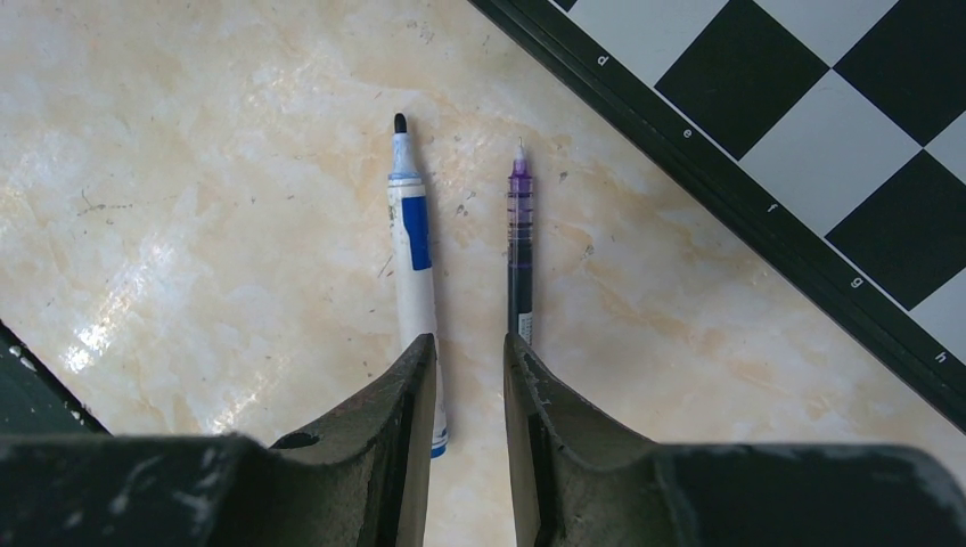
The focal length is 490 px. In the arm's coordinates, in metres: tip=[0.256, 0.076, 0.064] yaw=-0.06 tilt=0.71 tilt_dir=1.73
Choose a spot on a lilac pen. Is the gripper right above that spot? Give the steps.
Lilac pen: at (521, 181)
Where the gripper would land: (496, 304)
Error right in the image: about 0.010 m
Error up in the image: about 0.049 m
Image right, in the arm's axes = (cos(yaw), sin(yaw)) = (cos(-0.06), sin(-0.06)) = (0.998, -0.060)
Image up, in the arm's axes = (-sin(yaw), cos(yaw)) = (0.060, 0.998)
Move = error right * image right + error up * image up = 0.010 * (0.998, -0.060) + 0.049 * (0.060, 0.998) = (0.013, 0.048) m
New position = tip + move = (0.256, 0.076) + (0.013, 0.048) = (0.269, 0.124) m
Length of the move = sqrt(0.013^2 + 0.048^2) = 0.050 m
Lined up (within 0.02 m)? 0.050 >= 0.02, so no
